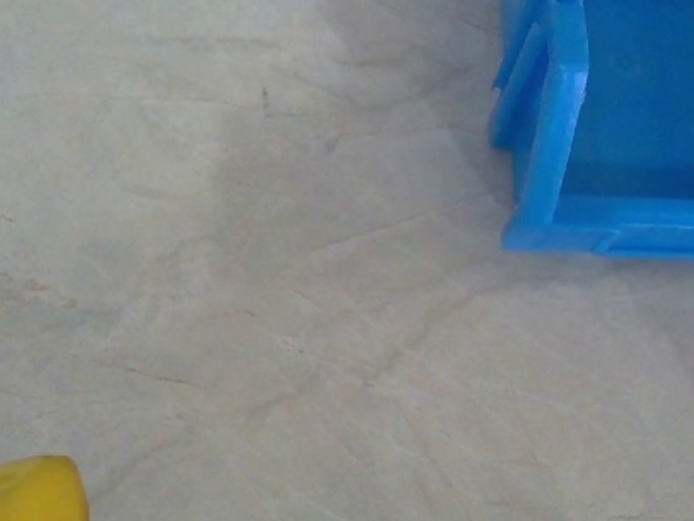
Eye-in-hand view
- distance camera to the spot at (691,494) (inches): 10.8
- the spot at (515,449)–the spot at (269,273) distance (inches): 5.2
- camera range to the spot at (515,449) (inches): 11.0
- camera-to-spot at (269,273) distance (inches): 11.9
